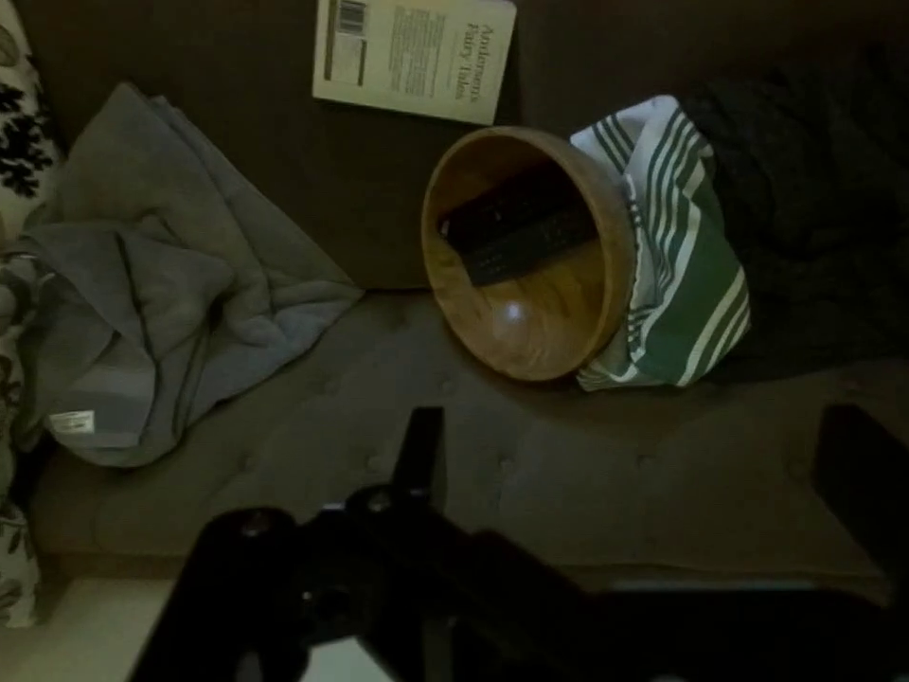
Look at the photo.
Operator: Compared with the spot now at the image centre, does the grey cloth at pixel (x=196, y=292) slip out of the picture later or earlier when the camera turns left? Return JSON.
Robot: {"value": "later"}
Operator: Should a rope on the grey cloth at pixel (x=196, y=292) be pulled rightwards to centre it in the frame? Return JSON.
Robot: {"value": "yes"}
